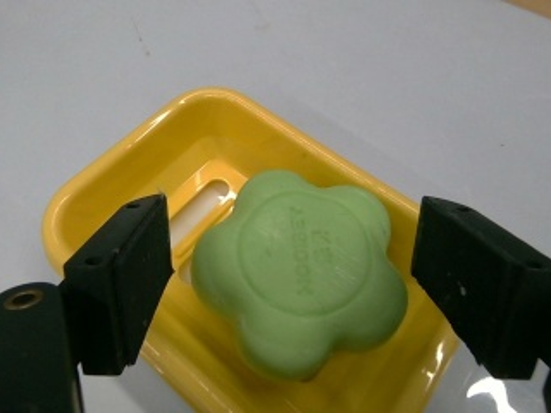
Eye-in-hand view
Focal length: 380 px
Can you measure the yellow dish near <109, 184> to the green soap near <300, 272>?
about 3.1 in
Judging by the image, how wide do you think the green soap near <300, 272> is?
about 2.3 in
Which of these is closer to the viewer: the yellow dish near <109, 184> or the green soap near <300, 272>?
the green soap
